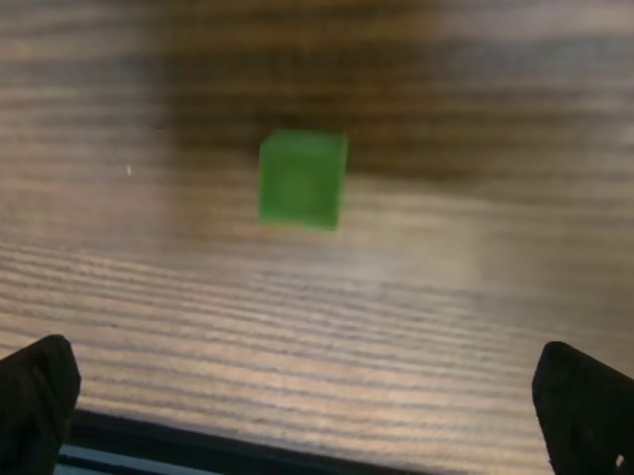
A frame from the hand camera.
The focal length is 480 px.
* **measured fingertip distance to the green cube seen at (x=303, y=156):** 6.5 centimetres
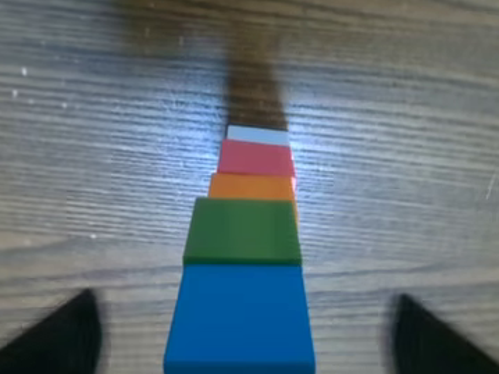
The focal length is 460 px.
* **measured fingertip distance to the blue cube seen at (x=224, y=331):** 1.3 centimetres
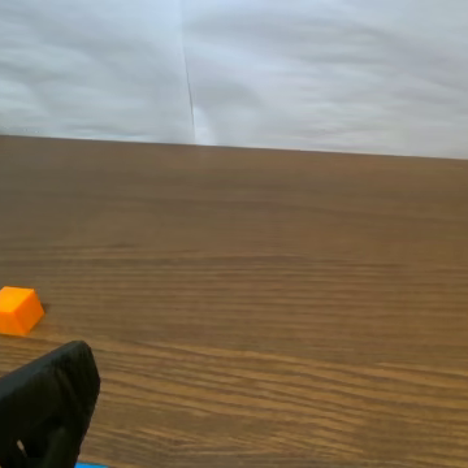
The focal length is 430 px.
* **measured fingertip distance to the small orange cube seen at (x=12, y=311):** 30.9 centimetres
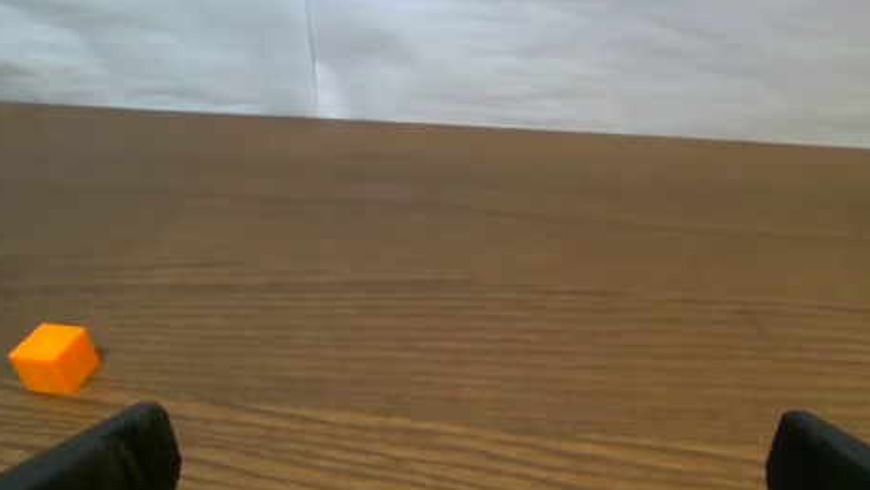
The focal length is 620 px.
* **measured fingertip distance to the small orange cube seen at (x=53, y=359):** 31.0 centimetres
